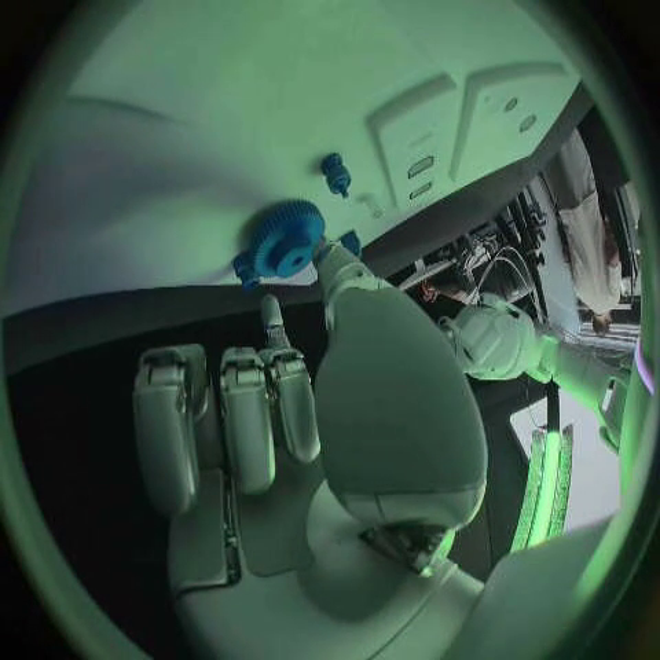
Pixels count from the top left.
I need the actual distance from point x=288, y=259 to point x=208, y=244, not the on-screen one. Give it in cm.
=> 5.7 centimetres
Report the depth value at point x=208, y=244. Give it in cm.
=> 10.6 centimetres
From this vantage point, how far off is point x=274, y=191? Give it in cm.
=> 9.6 centimetres
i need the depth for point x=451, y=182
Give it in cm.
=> 14.9 centimetres
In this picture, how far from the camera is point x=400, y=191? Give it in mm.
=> 134 millimetres
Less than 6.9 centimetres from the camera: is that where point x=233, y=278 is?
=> No
